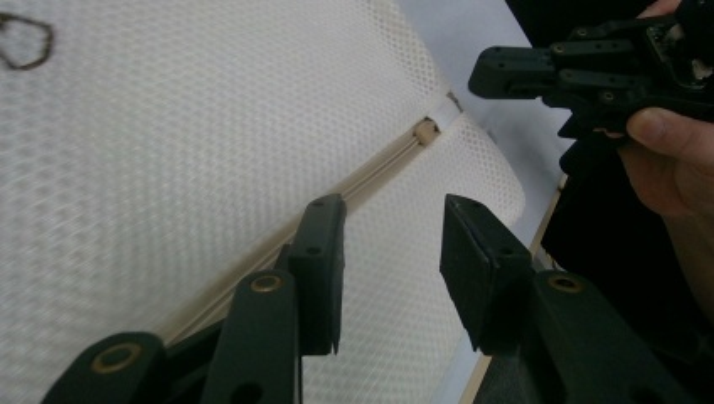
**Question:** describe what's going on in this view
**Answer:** Two dark gripper jaws point down over a white, mesh-textured item with a beige strip running diagonally across it. At the upper right, a person's hand is holding another dark mechanical device. Part of a thin, dark bent loop shows at the left edge.

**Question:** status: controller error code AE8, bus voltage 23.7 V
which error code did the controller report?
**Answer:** The controller reported error code AE8.

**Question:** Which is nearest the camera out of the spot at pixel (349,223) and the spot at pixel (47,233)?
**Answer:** spot at pixel (47,233)

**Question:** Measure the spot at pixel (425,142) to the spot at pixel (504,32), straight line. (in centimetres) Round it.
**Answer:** 21

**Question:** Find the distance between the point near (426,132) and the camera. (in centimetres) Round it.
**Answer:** 21

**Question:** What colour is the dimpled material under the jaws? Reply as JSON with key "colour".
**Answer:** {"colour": "white"}

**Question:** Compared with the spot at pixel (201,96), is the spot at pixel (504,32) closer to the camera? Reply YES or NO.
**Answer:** NO

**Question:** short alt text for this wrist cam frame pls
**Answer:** Gripper over white textured mesh material

